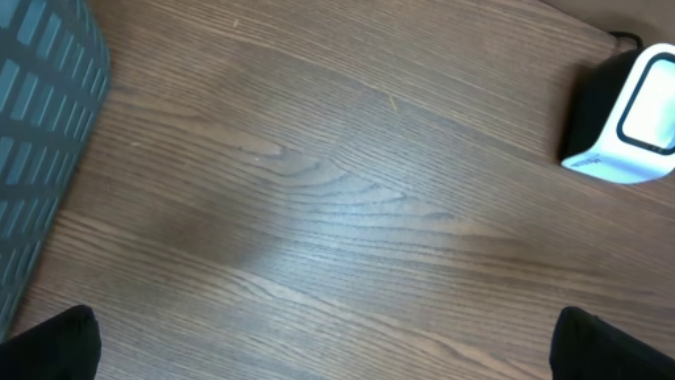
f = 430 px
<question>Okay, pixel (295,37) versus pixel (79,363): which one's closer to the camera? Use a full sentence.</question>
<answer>Between pixel (295,37) and pixel (79,363), the one that comes first in depth is pixel (79,363).</answer>
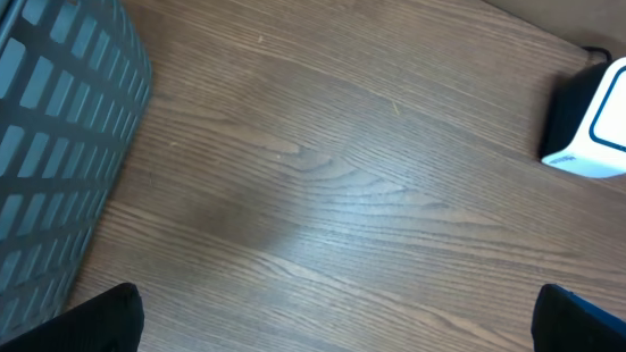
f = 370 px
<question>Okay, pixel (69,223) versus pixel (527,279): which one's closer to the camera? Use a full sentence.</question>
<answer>Between pixel (69,223) and pixel (527,279), the one that comes first in depth is pixel (69,223).</answer>
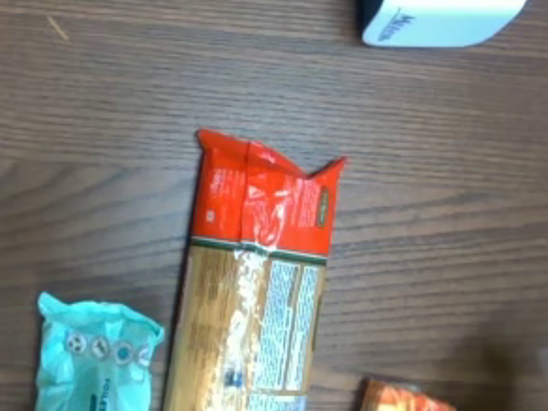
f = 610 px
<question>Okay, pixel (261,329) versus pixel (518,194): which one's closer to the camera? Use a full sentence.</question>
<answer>Between pixel (261,329) and pixel (518,194), the one that comes first in depth is pixel (261,329).</answer>
